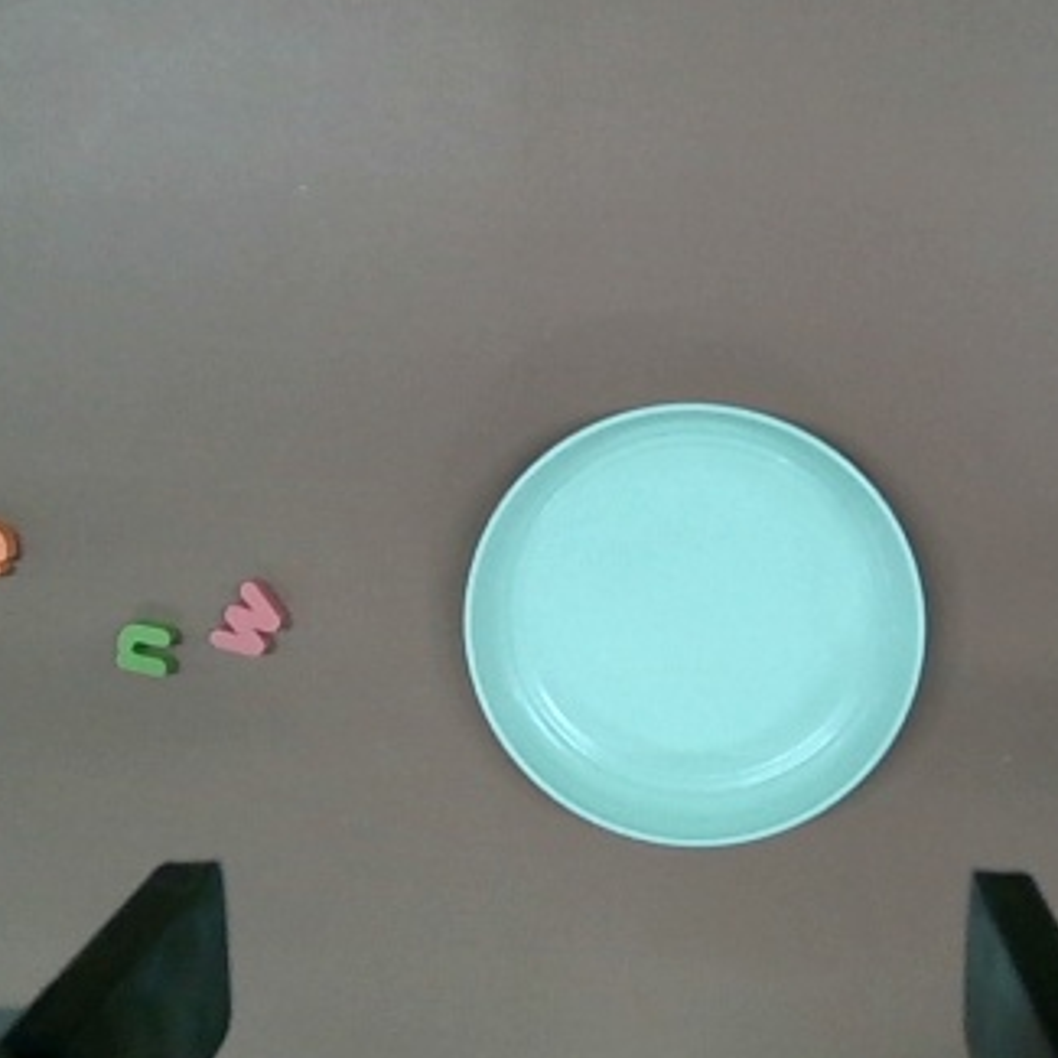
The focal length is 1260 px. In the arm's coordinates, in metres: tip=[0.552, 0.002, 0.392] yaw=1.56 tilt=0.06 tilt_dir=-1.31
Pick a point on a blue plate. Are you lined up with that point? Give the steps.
Blue plate: pixel (695, 590)
Spot straight below the gripper: (711, 459)
Gap right in the image ≈ -0.007 m
Gap up in the image ≈ -0.060 m
Image right, in the arm's axes = (cos(yaw), sin(yaw)) = (cos(1.56), sin(1.56)) = (0.011, 1.000)
Image up, in the arm's axes = (-sin(yaw), cos(yaw)) = (-1.000, 0.011)
Move = gap right · image right + gap up · image up = -0.007 · (0.011, 1.000) + (-0.060) · (-1.000, 0.011) = (0.060, -0.008) m
Goal = tip + move = (0.552, 0.002) + (0.060, -0.008) = (0.612, -0.006) m
Length of the move = √(0.060² + (-0.008)²) = 0.061 m
Lined up (within 0.02 m)? 0.061 ≥ 0.02, so no
